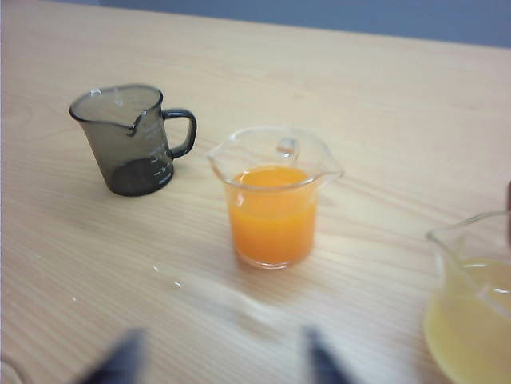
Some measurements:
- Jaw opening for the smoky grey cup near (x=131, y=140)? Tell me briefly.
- The real width of the smoky grey cup near (x=131, y=140) is roughly 6.9 cm.
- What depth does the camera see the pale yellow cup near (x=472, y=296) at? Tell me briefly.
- In camera coordinates, the pale yellow cup near (x=472, y=296) has a depth of 17.3 cm.
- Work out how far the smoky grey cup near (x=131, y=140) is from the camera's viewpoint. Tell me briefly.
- The smoky grey cup near (x=131, y=140) has a depth from the camera of 23.0 cm.
